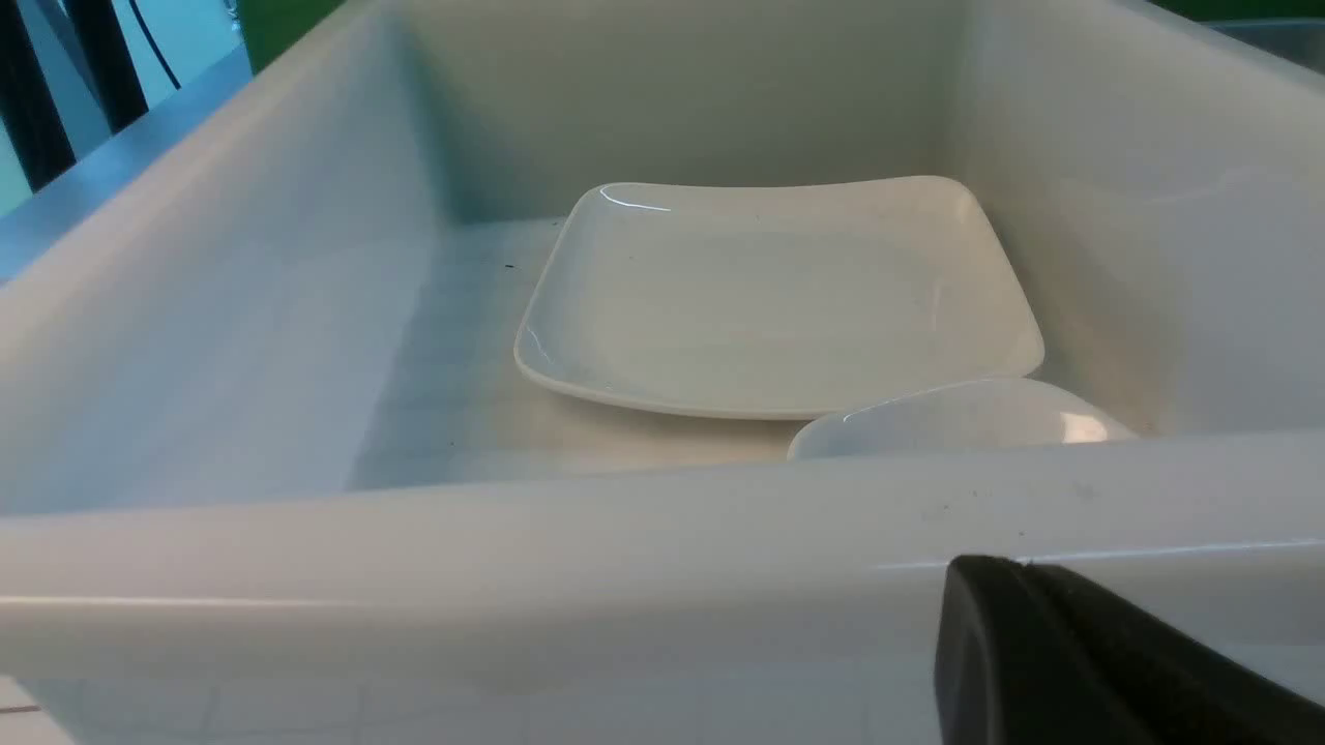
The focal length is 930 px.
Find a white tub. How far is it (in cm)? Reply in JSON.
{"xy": [260, 327], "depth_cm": 35.1}
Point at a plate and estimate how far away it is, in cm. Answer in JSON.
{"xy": [798, 301], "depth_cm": 46.7}
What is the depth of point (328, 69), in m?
0.452
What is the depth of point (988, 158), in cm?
54.7
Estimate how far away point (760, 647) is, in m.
0.147
